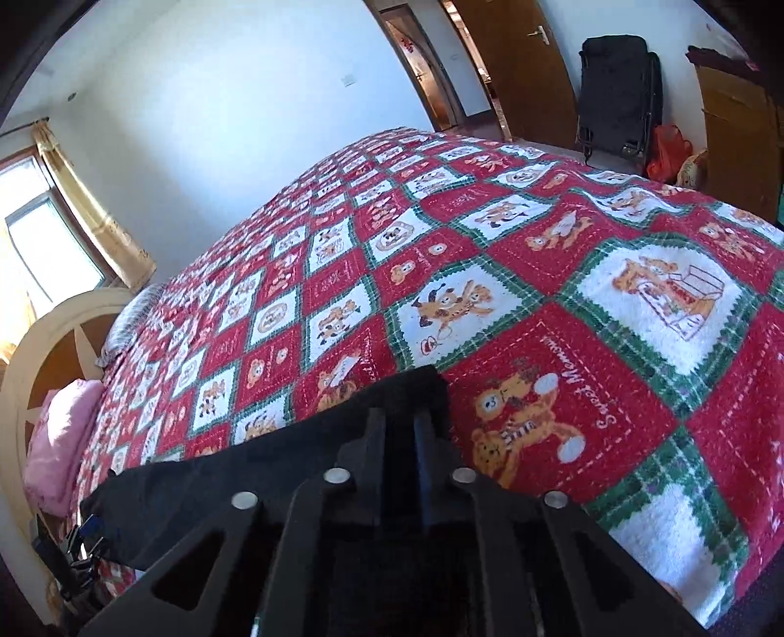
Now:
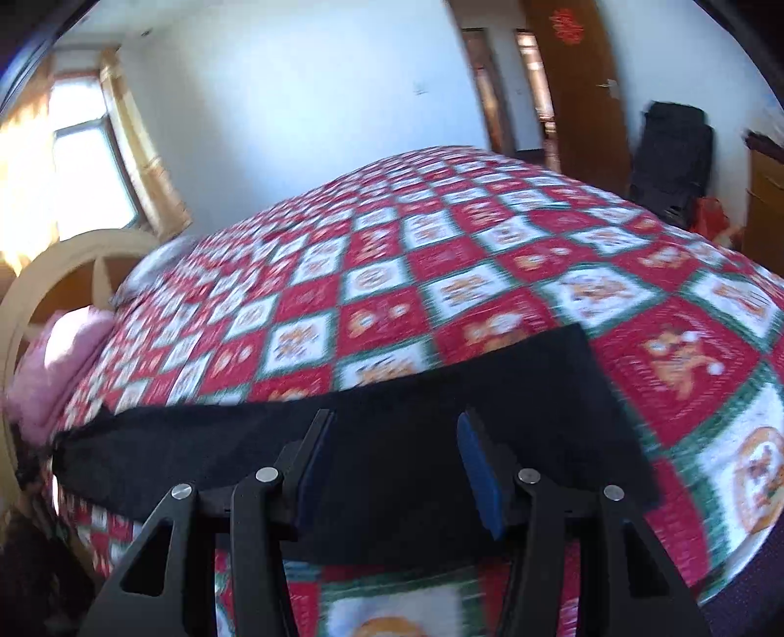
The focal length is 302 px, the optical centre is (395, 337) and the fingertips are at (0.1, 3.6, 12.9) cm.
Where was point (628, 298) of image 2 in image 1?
[485, 314]
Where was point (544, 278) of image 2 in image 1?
[404, 296]
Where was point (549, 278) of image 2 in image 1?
[409, 295]
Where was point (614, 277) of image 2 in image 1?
[482, 279]
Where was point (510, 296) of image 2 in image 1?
[363, 328]
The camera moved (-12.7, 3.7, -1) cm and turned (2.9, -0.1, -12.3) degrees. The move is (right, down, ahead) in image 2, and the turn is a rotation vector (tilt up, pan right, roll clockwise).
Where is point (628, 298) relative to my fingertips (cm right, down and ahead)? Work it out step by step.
Match in image 1: (485, 314)
Lens distortion: too large to triangulate
Depth ≈ 18.0 cm
Right of the camera ≈ 18.1 cm
Down from the camera ≈ -3.0 cm
Offset = (right, down, depth) − fingertips = (18.1, -3.0, 18.0) − (0.1, 3.6, 12.9) = (18.0, -6.6, 5.1) cm
Between the fingers? no
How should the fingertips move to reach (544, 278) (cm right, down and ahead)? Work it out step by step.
Match in image 1: (404, 296)
Lens distortion: too large to triangulate
Depth ≈ 25.4 cm
Right of the camera ≈ 13.9 cm
Down from the camera ≈ -5.5 cm
Offset = (right, down, depth) − fingertips = (13.9, -5.5, 25.4) − (0.1, 3.6, 12.9) = (13.8, -9.1, 12.5) cm
Between the fingers? no
